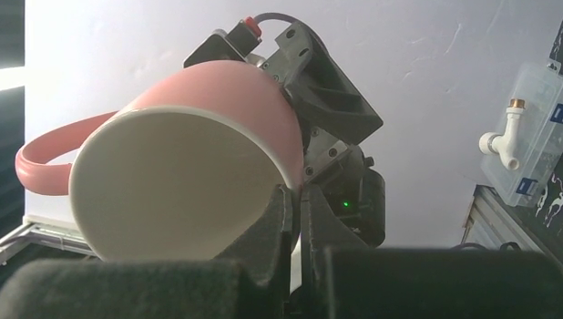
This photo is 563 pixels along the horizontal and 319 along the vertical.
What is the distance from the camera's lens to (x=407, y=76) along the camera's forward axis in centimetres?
71.5

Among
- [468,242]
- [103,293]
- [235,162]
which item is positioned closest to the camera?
[103,293]

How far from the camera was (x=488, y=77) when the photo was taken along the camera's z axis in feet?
2.29

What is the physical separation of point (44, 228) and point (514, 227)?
0.93 metres

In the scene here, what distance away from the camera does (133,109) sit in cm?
12.5

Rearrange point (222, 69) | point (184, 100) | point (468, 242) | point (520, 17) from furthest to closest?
point (468, 242), point (520, 17), point (222, 69), point (184, 100)

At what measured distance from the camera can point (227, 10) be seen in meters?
0.72

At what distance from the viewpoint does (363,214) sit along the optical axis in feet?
1.11

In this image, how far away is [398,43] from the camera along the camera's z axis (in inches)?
27.47

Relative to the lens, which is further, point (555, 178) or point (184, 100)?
point (555, 178)

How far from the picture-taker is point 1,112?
2.26 metres

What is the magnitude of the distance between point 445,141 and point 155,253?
694 mm

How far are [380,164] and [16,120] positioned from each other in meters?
2.38

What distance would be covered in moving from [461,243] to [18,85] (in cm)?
237.1

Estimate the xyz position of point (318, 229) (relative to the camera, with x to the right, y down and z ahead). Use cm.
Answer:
(0.9, 1.7, 9.7)

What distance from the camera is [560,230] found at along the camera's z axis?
516 millimetres

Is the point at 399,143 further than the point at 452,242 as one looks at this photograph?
No

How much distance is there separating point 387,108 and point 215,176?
0.61 metres

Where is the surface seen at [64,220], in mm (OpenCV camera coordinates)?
(-479, 133, 905)

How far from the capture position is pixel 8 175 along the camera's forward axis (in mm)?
2424

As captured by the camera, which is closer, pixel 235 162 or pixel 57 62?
pixel 235 162

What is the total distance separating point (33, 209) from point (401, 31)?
86.4 centimetres

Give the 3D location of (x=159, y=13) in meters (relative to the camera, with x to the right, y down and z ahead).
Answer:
(-0.226, -0.273, 0.736)
